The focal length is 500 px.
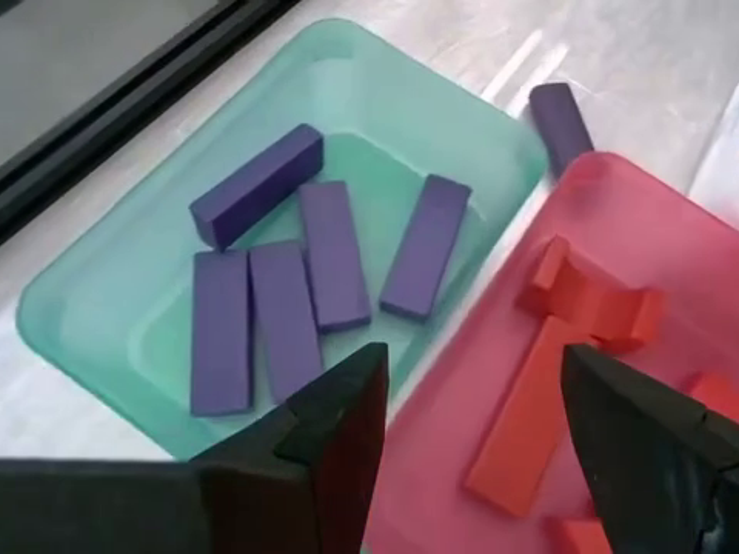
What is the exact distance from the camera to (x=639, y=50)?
12.69 inches

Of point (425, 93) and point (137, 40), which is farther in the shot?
point (137, 40)

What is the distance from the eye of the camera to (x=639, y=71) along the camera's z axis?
1.034 feet

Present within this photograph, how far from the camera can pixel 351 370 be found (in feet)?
0.298

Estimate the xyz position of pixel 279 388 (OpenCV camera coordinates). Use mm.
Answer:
(-39, 49, 221)

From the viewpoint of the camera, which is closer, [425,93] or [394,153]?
[425,93]

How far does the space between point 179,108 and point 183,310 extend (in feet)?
0.397

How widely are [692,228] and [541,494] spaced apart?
0.454 ft

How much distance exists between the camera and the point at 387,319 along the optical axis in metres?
0.248

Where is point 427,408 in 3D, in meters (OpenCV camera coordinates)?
(0.027, 0.062, 0.232)

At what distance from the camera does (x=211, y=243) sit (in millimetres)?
239

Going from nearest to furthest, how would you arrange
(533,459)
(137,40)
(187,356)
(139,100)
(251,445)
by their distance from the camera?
(251,445) → (533,459) → (187,356) → (139,100) → (137,40)

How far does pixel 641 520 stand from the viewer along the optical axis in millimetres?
69

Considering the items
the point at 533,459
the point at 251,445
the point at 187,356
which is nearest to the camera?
the point at 251,445

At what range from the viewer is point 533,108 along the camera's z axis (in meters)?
0.289

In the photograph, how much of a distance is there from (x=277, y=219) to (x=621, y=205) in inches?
6.70

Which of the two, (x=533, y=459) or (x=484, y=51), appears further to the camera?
(x=484, y=51)

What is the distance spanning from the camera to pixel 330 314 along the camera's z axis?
0.233 meters

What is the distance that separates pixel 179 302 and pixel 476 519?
17.2 cm

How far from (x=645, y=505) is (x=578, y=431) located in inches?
0.91

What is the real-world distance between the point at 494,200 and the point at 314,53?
4.58 inches

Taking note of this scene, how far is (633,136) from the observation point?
0.296 metres

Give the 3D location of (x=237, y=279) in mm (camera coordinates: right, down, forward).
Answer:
(-60, 1, 236)
